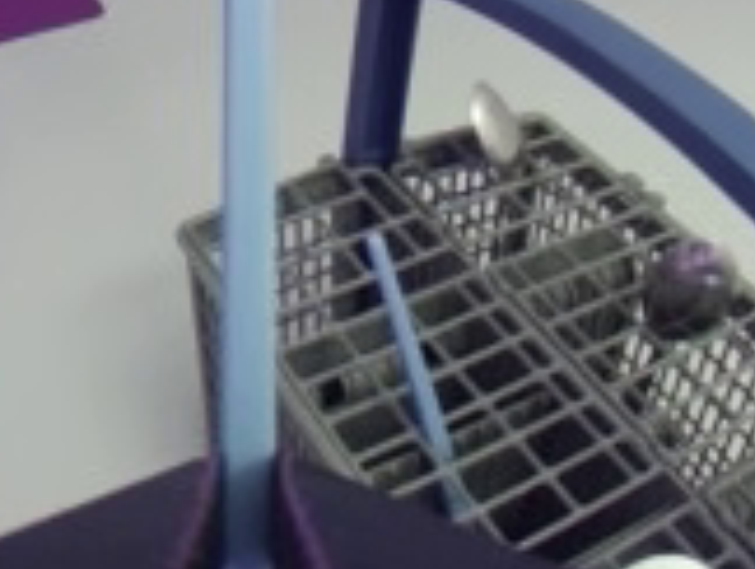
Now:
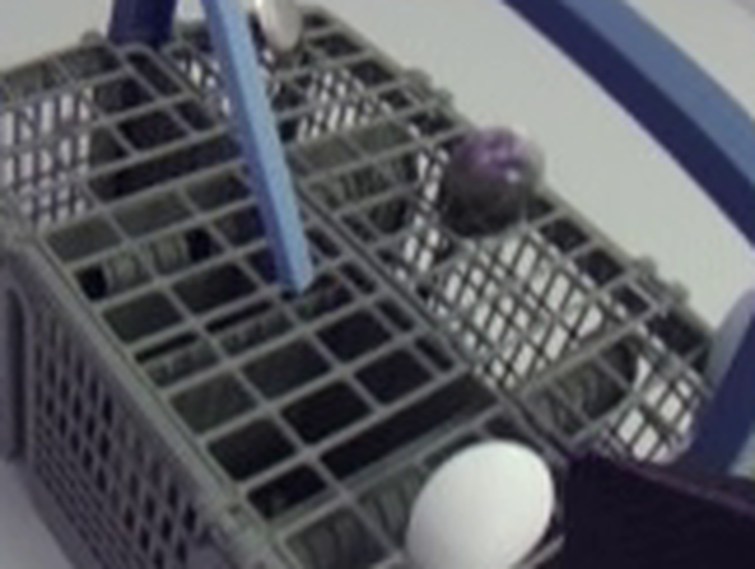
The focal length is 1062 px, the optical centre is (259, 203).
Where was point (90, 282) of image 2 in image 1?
[328, 394]
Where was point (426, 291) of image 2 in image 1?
[647, 384]
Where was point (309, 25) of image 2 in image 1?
[531, 135]
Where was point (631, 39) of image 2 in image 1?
out of view
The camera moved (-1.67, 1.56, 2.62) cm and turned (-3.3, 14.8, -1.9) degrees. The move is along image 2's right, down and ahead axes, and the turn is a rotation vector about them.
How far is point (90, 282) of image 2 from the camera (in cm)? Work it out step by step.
Match in image 1: (328, 394)
Lens distortion: small
Without the rotation = (328, 394) rotated by (3.3, -14.8, 1.9) degrees = (46, 331)
Disparity in y = 331 - 282 = 49 px
Pixels from centre = 331 - 203 = 128 px
Depth = (focal length * move down - pixels from centre * move ahead) / disparity = (1062 * 1.56 - 128 * 2.62) / 49 = (1656.72 - 335.36) / 49 = 1321.36 / 49 = 27.0 cm
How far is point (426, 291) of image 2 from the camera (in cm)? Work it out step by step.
Match in image 1: (647, 384)
Lens distortion: too large to triangulate
Depth by eye: about 26.9 cm
